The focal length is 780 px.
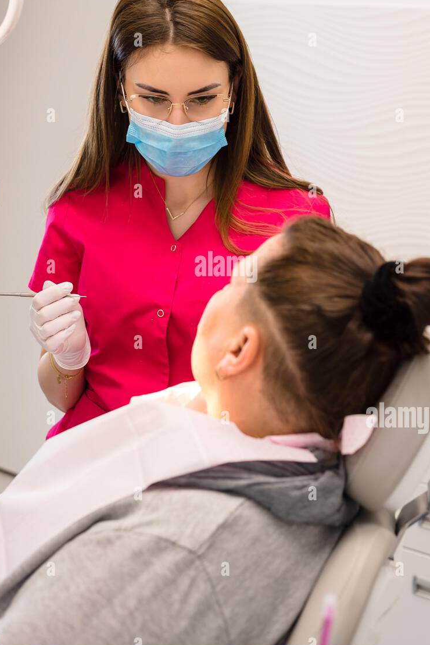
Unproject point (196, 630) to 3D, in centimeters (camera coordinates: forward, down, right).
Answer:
(85, 33, -2)

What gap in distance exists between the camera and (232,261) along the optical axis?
155cm

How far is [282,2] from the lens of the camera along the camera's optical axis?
2381 millimetres

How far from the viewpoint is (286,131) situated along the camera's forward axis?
8.14ft

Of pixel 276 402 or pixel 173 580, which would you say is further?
pixel 276 402

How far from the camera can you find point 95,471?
43.1 inches

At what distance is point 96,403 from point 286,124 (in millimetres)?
1266

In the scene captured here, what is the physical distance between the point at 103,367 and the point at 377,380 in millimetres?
750

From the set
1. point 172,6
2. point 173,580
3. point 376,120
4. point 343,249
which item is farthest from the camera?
point 376,120

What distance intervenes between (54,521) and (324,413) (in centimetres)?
39

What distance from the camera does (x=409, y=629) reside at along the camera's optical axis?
2.12 metres

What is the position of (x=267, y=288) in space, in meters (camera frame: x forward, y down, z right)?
(1.02, -0.04, 0.07)

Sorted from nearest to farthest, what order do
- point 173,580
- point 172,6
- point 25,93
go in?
point 173,580, point 172,6, point 25,93

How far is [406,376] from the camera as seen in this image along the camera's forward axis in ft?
3.12

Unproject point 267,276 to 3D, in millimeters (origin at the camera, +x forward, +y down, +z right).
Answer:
(1027, -60, 69)

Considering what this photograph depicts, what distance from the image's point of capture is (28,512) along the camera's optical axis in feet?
3.60

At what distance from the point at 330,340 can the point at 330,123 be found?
1.59m

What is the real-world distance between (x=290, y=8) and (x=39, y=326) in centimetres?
144

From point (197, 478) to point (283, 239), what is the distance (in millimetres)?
330

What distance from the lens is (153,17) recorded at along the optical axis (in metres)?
1.42

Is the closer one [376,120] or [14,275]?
[376,120]

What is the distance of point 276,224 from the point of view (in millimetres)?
1578
